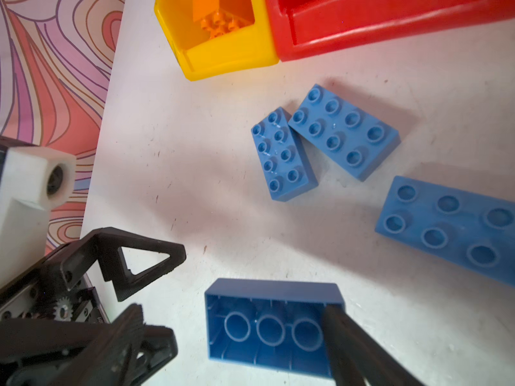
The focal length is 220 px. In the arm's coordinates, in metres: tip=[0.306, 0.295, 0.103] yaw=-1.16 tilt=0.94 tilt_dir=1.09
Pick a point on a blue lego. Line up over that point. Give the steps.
Blue lego: at (354, 138)
Where the gripper would land: (257, 307)
Error right in the image ~ 0.042 m
Error up in the image ~ 0.091 m
Image right, in the arm's axes = (cos(yaw), sin(yaw)) = (cos(-1.16), sin(-1.16)) = (0.399, -0.917)
Image up, in the arm's axes = (-sin(yaw), cos(yaw)) = (0.917, 0.399)
Move = error right * image right + error up * image up = 0.042 * (0.399, -0.917) + 0.091 * (0.917, 0.399) = (0.100, -0.002) m
New position = tip + move = (0.306, 0.295) + (0.100, -0.002) = (0.406, 0.293) m
Length of the move = sqrt(0.100**2 + (-0.002)**2) = 0.100 m
Lined up already (within 0.02 m)? 0.100 >= 0.02, so no
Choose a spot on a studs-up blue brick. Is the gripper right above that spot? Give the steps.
Studs-up blue brick: at (487, 234)
Where the gripper would land: (257, 307)
Error right in the image ~ 0.089 m
Error up in the image ~ 0.034 m
Image right, in the arm's axes = (cos(yaw), sin(yaw)) = (cos(-1.16), sin(-1.16)) = (0.399, -0.917)
Image up, in the arm's axes = (-sin(yaw), cos(yaw)) = (0.917, 0.399)
Move = error right * image right + error up * image up = 0.089 * (0.399, -0.917) + 0.034 * (0.917, 0.399) = (0.067, -0.068) m
New position = tip + move = (0.306, 0.295) + (0.067, -0.068) = (0.373, 0.227) m
Length of the move = sqrt(0.067**2 + (-0.068)**2) = 0.095 m
Lined up (within 0.02 m)? 0.095 >= 0.02, so no
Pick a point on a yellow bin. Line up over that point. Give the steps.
Yellow bin: at (240, 50)
Where the gripper would land: (257, 307)
Error right in the image ~ -0.031 m
Error up in the image ~ 0.179 m
Image right, in the arm's axes = (cos(yaw), sin(yaw)) = (cos(-1.16), sin(-1.16)) = (0.399, -0.917)
Image up, in the arm's axes = (-sin(yaw), cos(yaw)) = (0.917, 0.399)
Move = error right * image right + error up * image up = -0.031 * (0.399, -0.917) + 0.179 * (0.917, 0.399) = (0.152, 0.100) m
New position = tip + move = (0.306, 0.295) + (0.152, 0.100) = (0.458, 0.395) m
Length of the move = sqrt(0.152**2 + 0.100**2) = 0.182 m
Lined up already (within 0.02 m)? 0.182 >= 0.02, so no
